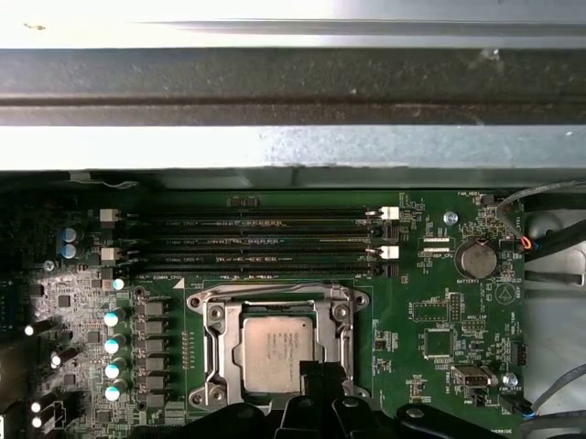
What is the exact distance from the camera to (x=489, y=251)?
202 mm

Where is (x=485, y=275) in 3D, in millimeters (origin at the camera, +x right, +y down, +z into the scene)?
(108, 29, 202)

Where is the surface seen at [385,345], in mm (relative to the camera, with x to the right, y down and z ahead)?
(53, 70, 208)

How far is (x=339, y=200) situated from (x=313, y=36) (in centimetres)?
10.7

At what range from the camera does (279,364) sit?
0.199m

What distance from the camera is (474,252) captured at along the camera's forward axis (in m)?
0.202

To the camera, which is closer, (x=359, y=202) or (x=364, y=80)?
(x=364, y=80)

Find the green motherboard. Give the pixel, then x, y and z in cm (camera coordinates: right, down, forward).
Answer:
(430, 315), at (8.0, 5.3, 20.8)

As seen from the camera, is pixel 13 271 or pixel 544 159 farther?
pixel 13 271

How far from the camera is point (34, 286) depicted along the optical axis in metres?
0.203

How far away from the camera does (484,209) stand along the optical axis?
208mm

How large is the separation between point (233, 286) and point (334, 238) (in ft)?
0.208

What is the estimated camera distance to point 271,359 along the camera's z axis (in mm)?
199

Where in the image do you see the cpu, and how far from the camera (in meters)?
[279,352], 0.199 meters

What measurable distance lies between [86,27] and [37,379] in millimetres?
212

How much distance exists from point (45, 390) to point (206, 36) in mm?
230

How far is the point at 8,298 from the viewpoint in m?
0.201

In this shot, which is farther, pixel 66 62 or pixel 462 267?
pixel 462 267

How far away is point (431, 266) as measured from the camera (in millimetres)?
208
